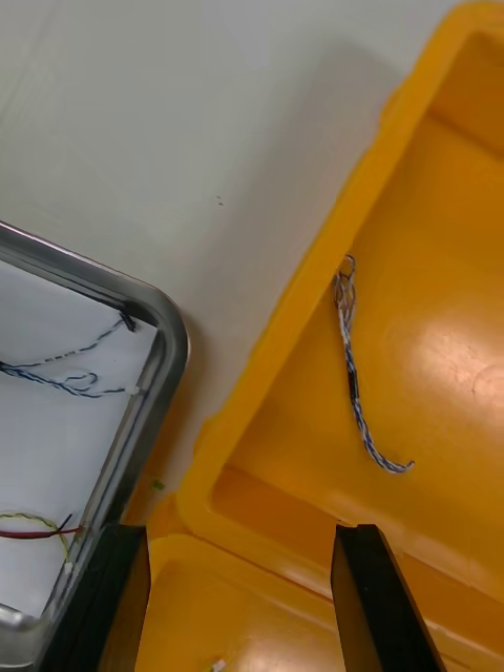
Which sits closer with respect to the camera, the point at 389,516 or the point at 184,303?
the point at 184,303

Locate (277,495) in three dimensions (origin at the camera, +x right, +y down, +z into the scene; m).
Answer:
(0.023, 0.106, 0.275)

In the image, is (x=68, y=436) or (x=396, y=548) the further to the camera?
(x=396, y=548)

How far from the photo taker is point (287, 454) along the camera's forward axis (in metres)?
0.280

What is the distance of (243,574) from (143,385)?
0.401 feet

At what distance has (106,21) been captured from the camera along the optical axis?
0.812 feet

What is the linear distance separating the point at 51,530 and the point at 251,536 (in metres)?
0.144

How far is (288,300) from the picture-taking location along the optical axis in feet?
0.675

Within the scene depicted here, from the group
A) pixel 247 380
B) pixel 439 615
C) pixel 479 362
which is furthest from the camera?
pixel 479 362

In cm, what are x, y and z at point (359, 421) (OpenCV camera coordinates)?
(7.8, 5.7, 27.7)

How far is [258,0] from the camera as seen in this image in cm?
25.4

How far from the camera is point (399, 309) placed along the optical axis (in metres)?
0.277

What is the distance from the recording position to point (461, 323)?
281mm

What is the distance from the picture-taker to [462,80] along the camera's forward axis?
9.18 inches

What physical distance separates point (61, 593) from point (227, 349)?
7.80 inches

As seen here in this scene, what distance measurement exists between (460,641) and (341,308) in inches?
8.00

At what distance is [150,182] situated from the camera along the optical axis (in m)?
0.258

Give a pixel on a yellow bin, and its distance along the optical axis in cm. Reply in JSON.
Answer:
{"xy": [440, 189], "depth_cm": 27.3}
